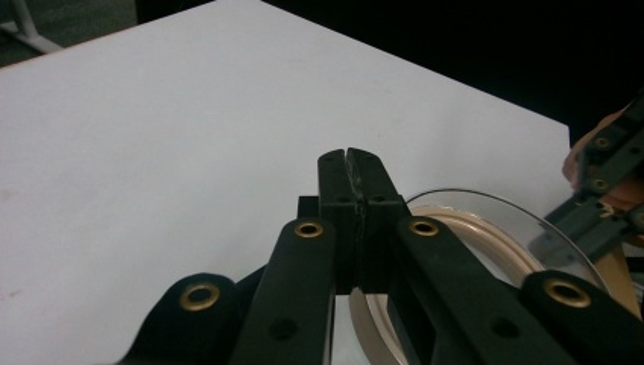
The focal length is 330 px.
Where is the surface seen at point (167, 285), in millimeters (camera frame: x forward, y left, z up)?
(188, 88, -59)

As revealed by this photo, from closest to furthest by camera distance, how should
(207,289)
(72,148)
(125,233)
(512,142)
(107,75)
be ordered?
(207,289) → (125,233) → (72,148) → (107,75) → (512,142)

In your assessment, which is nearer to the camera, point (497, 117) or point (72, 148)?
point (72, 148)

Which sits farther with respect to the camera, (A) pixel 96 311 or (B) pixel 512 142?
(B) pixel 512 142

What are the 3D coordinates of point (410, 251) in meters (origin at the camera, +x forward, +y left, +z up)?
(0.069, -0.019, -0.014)

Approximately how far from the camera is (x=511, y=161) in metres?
0.356

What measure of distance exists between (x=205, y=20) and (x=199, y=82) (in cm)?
15.5

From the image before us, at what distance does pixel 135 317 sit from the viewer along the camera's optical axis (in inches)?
6.80

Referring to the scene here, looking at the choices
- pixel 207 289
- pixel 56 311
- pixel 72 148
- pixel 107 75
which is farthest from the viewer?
pixel 107 75

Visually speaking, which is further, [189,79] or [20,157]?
[189,79]

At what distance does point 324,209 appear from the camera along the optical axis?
8.5 cm

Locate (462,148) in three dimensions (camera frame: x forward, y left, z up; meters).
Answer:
(0.352, -0.150, 0.037)

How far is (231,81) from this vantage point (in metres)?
0.344

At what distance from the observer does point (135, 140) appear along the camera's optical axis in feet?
0.845

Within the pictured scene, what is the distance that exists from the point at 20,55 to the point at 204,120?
5.588 ft

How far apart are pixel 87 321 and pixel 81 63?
0.258 meters

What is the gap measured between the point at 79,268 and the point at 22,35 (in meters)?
1.893

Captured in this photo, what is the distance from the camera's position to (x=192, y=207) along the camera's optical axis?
0.227 m

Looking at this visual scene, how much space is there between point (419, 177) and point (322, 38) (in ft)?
0.892

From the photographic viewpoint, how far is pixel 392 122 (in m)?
0.357

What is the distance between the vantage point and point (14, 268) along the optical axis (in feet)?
0.578

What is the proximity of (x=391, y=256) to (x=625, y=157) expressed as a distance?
0.153 meters

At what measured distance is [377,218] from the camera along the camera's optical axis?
84 millimetres
